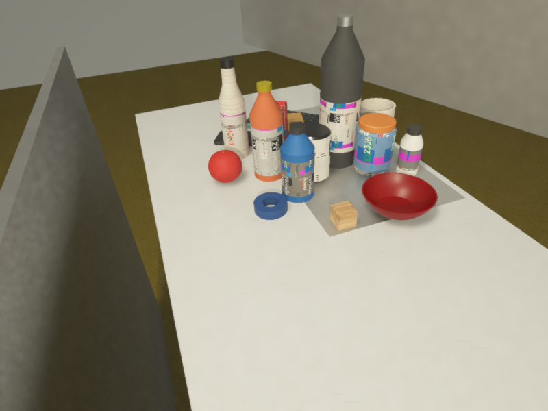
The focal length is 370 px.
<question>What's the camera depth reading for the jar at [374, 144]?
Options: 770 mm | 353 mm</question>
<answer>770 mm</answer>
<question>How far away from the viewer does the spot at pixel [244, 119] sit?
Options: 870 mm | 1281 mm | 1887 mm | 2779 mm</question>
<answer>870 mm</answer>
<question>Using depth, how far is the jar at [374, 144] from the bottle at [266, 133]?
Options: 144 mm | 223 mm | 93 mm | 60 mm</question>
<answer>223 mm</answer>
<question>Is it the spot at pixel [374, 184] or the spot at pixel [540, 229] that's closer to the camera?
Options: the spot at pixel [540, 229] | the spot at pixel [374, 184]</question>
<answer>the spot at pixel [374, 184]</answer>
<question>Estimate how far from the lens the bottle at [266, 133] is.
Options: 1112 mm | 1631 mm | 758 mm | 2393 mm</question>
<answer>758 mm</answer>
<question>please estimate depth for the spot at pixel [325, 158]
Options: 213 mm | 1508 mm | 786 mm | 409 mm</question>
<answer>786 mm</answer>
